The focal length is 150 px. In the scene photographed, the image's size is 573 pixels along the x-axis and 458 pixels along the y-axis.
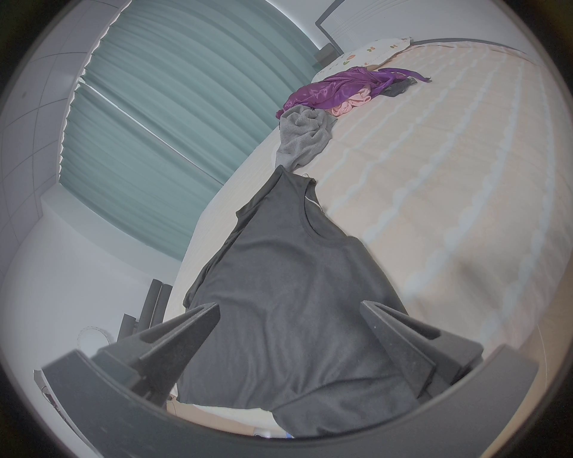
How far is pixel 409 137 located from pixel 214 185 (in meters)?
1.828

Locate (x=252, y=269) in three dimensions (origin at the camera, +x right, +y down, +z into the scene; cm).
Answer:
(-6.8, 8.1, 29.8)

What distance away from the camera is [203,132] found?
1263mm

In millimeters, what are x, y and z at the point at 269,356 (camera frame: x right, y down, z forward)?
(-21, 167, 167)

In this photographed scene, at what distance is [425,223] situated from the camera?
12.7cm

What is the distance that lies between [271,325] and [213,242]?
0.497m

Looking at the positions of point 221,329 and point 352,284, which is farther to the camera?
point 221,329

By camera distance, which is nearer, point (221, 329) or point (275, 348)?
point (275, 348)

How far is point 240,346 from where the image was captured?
0.209m

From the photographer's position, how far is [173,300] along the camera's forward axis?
68.3cm

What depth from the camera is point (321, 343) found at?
135 millimetres

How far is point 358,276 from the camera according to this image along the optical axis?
0.145 m

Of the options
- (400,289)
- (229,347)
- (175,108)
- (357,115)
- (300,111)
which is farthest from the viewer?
(175,108)

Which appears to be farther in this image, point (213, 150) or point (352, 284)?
point (213, 150)

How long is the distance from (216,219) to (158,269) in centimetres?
210.7

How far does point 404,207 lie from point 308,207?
0.144 meters

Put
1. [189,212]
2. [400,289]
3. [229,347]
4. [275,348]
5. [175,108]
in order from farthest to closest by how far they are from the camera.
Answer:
[189,212] > [175,108] > [229,347] > [275,348] > [400,289]

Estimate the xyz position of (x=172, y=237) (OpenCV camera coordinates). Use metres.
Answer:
(-1.718, 0.134, 2.019)

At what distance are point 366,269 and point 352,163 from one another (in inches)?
7.68

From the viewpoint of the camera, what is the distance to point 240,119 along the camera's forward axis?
50.05 inches

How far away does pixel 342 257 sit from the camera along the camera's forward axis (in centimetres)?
17.0

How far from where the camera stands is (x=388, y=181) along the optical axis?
182mm

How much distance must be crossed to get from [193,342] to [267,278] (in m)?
0.197
